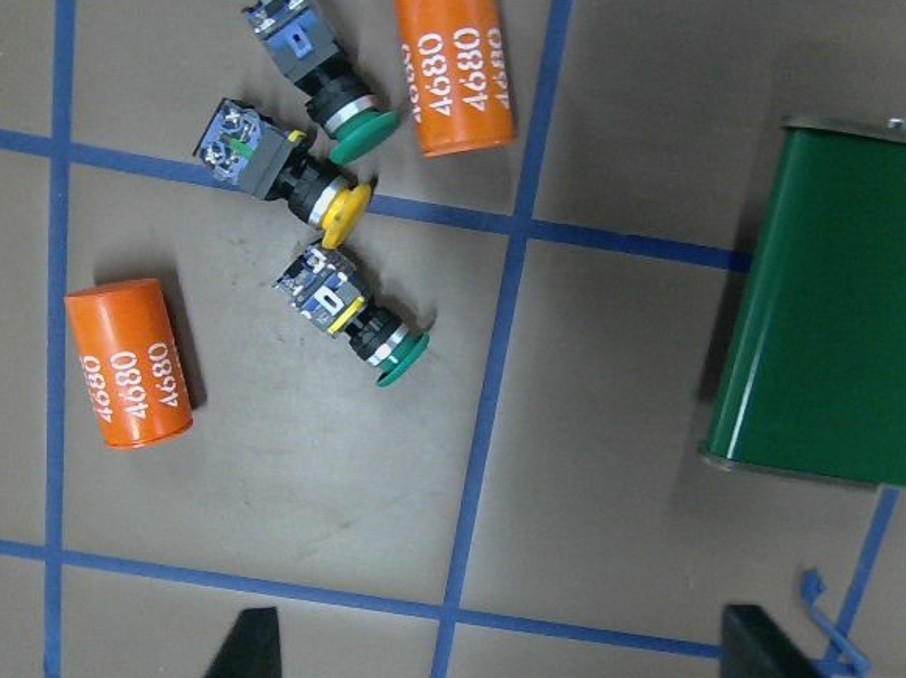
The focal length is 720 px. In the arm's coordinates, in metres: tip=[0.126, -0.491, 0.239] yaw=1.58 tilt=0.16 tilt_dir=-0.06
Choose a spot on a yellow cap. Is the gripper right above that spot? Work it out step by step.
Yellow cap: pixel (344, 212)
Going straight down, the gripper lands at: (474, 344)
Error right in the image ≈ -0.061 m
Error up in the image ≈ 0.075 m
Image right, in the arm's axes = (cos(yaw), sin(yaw)) = (cos(1.58), sin(1.58)) = (-0.009, 1.000)
Image up, in the arm's axes = (-sin(yaw), cos(yaw)) = (-1.000, -0.009)
Move = error right × image right + error up × image up = -0.061 × (-0.009, 1.000) + 0.075 × (-1.000, -0.009) = (-0.074, -0.062) m
New position = tip + move = (0.126, -0.491) + (-0.074, -0.062) = (0.052, -0.553) m
Distance to move = √((-0.074)² + (-0.062)²) = 0.097 m
Lined up (within 0.02 m)? 0.097 ≥ 0.02, so no
